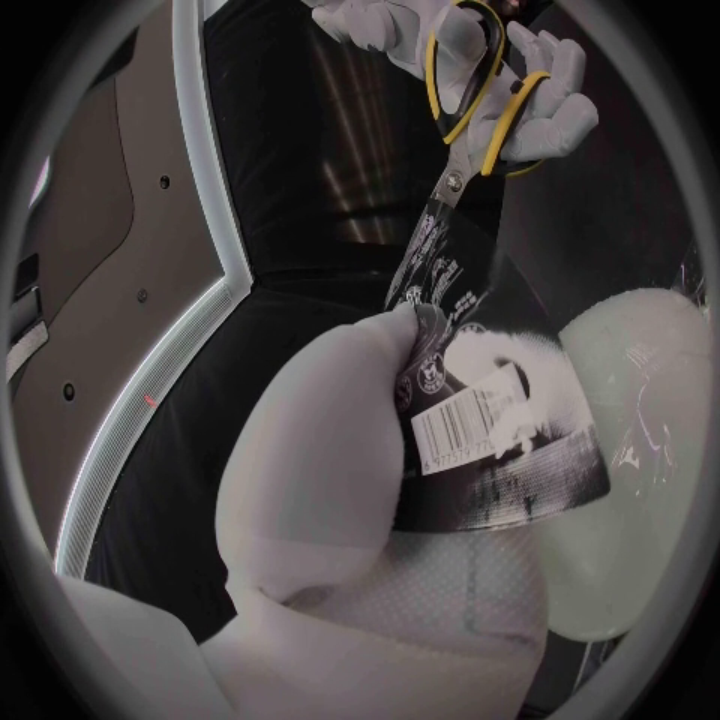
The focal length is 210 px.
Input: At what distance from the camera does the spot at <189, 276> appear? Use centimeters. A rough figure will do.
Output: 91 cm
Input: farther from camera: the spot at <255, 384> or the spot at <273, 275>?
Output: the spot at <273, 275>
Input: Now find how far the spot at <234, 197> is from the spot at <273, 275>. Use centimeters. A rough figure will do.
Output: 49 cm
Input: Can you tell if the spot at <366, 174> is more than 200 cm away from the camera?
Output: no
Input: ok so the spot at <230, 242> and the spot at <276, 164>, which one is further away from the camera in this shot
Output: the spot at <230, 242>
Input: What's the range from the camera to the spot at <234, 197>? Use centimeters. A rough figure will do.
Output: 95 cm
Input: Say how far the spot at <255, 384> is from the spot at <366, 174>. Use centimeters. A rough figure will do.
Output: 93 cm
